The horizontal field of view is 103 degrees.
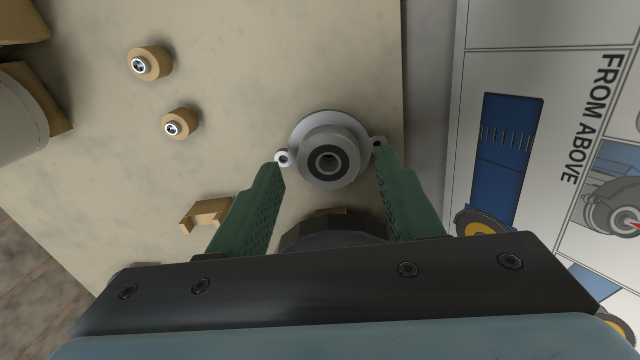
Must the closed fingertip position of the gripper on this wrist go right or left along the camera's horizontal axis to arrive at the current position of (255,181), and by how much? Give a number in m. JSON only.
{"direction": "left", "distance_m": 0.038}

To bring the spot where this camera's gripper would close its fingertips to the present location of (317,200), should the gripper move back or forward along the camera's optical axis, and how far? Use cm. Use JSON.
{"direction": "forward", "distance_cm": 4.7}

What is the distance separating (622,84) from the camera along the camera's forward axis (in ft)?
0.309

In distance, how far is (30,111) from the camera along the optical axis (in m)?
0.147

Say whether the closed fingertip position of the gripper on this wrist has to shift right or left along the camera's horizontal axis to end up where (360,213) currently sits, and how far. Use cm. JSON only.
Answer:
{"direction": "right", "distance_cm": 2.8}

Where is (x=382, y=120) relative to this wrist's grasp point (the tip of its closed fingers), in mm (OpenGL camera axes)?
(35, 31, -11)

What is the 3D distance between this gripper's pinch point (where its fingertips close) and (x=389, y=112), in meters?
0.053

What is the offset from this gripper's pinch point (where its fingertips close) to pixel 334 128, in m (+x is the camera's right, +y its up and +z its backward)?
(0.004, 0.024, -0.002)

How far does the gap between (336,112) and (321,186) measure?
1.88 inches

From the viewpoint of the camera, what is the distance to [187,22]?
140mm

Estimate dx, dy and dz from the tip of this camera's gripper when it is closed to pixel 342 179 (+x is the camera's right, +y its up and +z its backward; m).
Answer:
(0.010, -0.007, -0.011)

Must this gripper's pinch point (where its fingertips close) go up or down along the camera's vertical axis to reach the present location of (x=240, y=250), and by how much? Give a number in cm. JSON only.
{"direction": "down", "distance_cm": 3.2}

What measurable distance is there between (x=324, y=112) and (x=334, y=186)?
4.7 cm

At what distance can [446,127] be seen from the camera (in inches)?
6.91

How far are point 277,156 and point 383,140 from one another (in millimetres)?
71

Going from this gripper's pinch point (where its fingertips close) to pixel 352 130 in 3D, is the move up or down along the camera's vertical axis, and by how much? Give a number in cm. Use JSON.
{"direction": "up", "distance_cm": 2.5}

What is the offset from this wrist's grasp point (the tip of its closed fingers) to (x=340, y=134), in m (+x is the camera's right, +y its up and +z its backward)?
(0.007, 0.020, 0.004)

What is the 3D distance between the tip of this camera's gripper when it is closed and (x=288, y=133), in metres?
0.040

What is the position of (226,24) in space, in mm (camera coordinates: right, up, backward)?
(-51, 85, -140)

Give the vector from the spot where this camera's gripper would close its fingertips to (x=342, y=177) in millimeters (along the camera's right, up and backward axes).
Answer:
(10, -5, -10)
